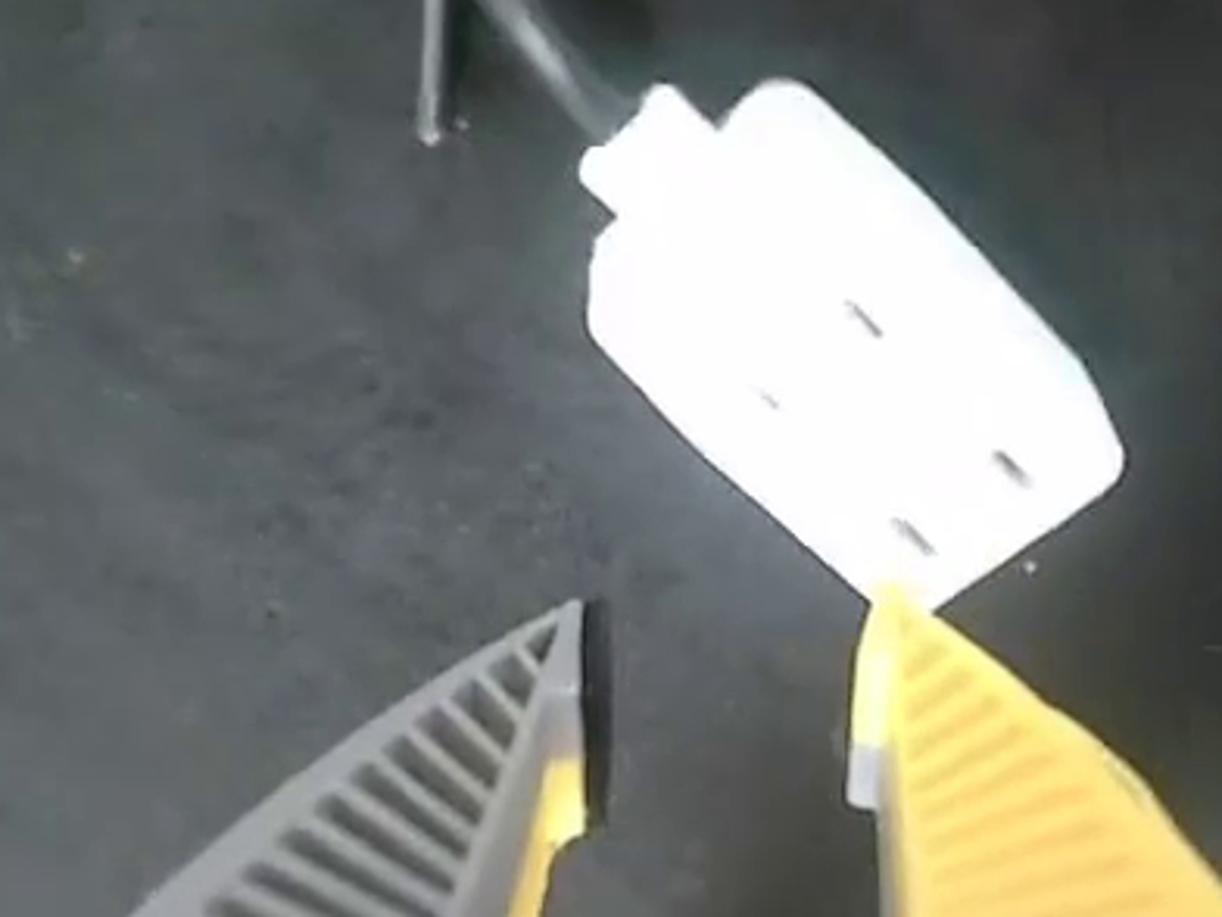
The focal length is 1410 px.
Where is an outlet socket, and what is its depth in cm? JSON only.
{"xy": [843, 354], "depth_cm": 13.5}
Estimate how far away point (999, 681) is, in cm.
10.9
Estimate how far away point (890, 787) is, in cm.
10.3
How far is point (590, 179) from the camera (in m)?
0.132
